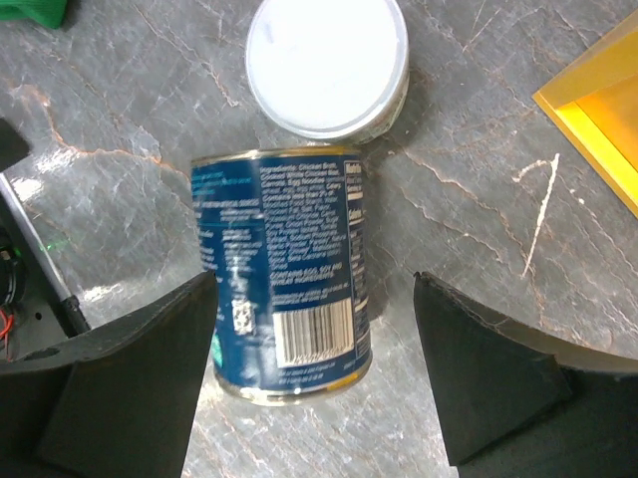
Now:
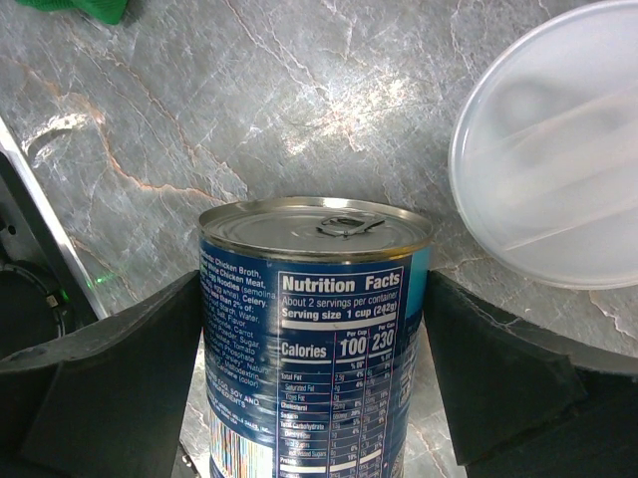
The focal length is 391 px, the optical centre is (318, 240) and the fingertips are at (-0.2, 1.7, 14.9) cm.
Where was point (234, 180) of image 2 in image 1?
[149, 139]
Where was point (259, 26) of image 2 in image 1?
[159, 23]
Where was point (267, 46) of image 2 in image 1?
[166, 37]
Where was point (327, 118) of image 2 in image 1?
[211, 84]
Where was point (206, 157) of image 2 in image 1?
[128, 124]
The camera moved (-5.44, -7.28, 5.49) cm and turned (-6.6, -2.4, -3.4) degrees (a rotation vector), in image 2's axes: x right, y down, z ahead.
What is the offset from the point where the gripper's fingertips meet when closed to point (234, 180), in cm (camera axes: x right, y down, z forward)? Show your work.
Match in image 1: (149, 139)
Lens distortion: small
Corrected for the turn = (149, 139) rotated by (6.6, 2.4, 3.4) degrees = (170, 82)
Parallax in y = 82 - 180 = -98 px
Pixels from centre = 82 - 240 = -158 px
Depth = (focal length · move down - pixels from centre · move ahead) / parallax = (391 · (-7.28) - (-158) · 5.49) / (-98) = (-2846.48 - (-867.42)) / (-98) = -1979.06 / (-98) = 20.2 cm
Right of the camera = (x - centre x) · depth / focal length = (234 - 318) · 20.2 / 391 = -4.3 cm
Down from the camera = (y - centre y) · depth / focal length = (180 - 240) · 20.2 / 391 = -3.1 cm
From the fingertips = (right, down, depth) - fingertips = (-4.3, -3.1, 20.2) - (-0.2, 1.7, 14.9) = (-4.1, -4.8, 5.3) cm
Between the fingers? no
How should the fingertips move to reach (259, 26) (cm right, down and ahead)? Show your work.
Match in image 1: (159, 23)
Lens distortion: small
Corrected for the turn = (159, 23) rotated by (6.6, 2.4, 3.4) degrees = (182, -45)
Parallax in x = 182 - 259 = -77 px
Pixels from centre = 182 - 318 = -136 px
Depth = (focal length · move right - pixels from centre · move ahead) / parallax = (391 · (-5.44) - (-136) · 5.49) / (-77) = (-2127.04 - (-746.64)) / (-77) = -1380.4 / (-77) = 17.9 cm
Right of the camera = (x - centre x) · depth / focal length = (259 - 318) · 17.9 / 391 = -2.7 cm
Down from the camera = (y - centre y) · depth / focal length = (26 - 240) · 17.9 / 391 = -9.8 cm
From the fingertips = (right, down, depth) - fingertips = (-2.7, -9.8, 17.9) - (-0.2, 1.7, 14.9) = (-2.5, -11.5, 3.0) cm
Between the fingers? no
